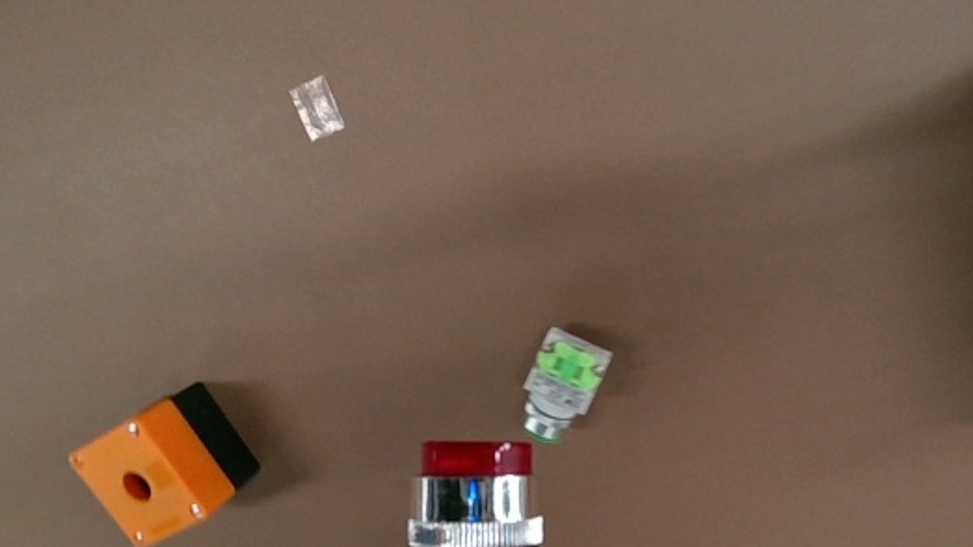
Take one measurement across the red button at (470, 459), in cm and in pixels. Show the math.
Actual size ~ 2.4 cm
Edge pixels: (423, 459), (531, 459)
Size in pixels = 531 - 423 = 108 px
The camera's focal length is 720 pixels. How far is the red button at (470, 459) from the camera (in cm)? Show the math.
Distance = focal length * actual size / size in pixels = 720 * 2.4 / 108 = 16.0 cm
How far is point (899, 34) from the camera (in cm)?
32.8
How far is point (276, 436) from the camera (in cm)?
50.2
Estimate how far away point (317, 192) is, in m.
0.424
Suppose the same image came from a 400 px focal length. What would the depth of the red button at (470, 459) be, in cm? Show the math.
Distance = focal length * actual size / size in pixels = 400 * 2.4 / 108 = 8.9 cm
